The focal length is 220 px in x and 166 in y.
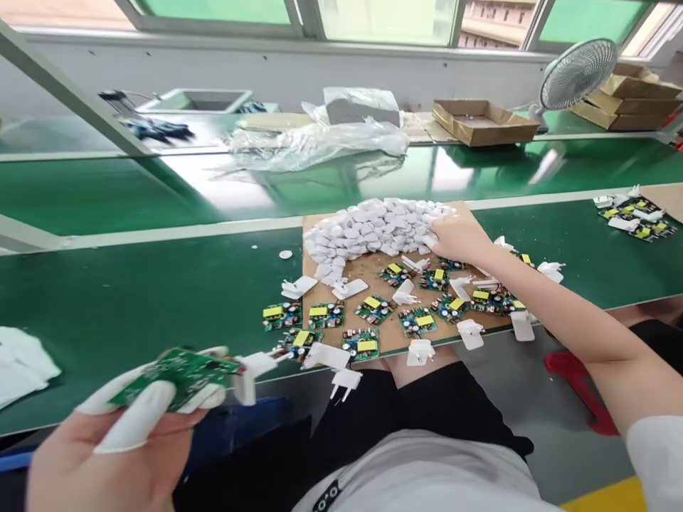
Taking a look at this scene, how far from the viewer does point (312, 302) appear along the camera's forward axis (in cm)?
39.9

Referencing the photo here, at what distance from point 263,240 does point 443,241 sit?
37.7 centimetres

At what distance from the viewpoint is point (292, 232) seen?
528 mm

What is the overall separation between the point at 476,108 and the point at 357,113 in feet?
1.772

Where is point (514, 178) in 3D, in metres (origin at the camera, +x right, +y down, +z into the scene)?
(0.856, -0.529, 0.922)

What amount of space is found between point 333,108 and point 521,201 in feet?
2.348

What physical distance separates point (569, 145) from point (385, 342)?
58.79 inches

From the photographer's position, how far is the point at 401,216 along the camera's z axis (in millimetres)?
380

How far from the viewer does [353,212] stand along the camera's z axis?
40.6 centimetres

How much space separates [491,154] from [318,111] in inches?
28.29

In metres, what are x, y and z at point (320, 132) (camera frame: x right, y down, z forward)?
(-0.055, -0.508, 0.751)

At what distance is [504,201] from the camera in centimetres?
45.9

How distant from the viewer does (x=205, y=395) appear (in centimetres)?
21.4

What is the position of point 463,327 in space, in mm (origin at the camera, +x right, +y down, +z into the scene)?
(171, 138, 286)

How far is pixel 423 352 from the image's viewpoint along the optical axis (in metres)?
0.280

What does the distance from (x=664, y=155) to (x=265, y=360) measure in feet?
5.647

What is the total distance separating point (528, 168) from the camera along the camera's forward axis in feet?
2.654

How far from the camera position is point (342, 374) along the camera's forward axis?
0.301m
